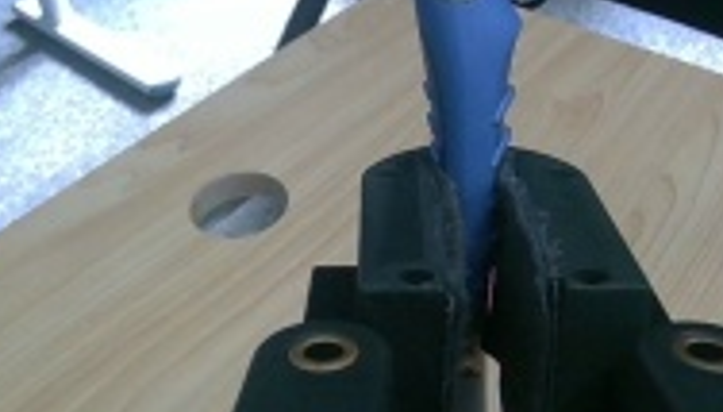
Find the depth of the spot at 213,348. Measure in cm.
36.2 cm.

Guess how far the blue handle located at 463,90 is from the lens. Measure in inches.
3.8 in.

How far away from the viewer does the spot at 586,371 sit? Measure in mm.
80 mm.

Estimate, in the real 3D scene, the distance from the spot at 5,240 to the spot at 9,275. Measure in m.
0.026 m.

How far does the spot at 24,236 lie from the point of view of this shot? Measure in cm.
42.2 cm.

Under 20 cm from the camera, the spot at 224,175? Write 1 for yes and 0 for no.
0

